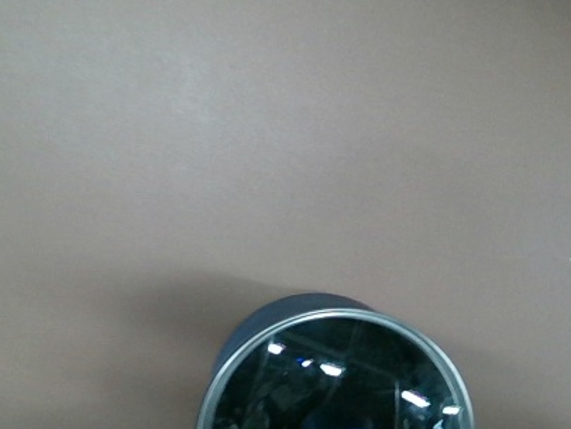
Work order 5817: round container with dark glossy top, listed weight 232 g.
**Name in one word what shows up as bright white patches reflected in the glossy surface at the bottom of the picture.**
Lights

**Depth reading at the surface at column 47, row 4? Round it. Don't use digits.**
Fifteen inches

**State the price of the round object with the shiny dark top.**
Can't tell from the photo.

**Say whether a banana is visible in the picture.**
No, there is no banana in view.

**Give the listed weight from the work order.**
232 g

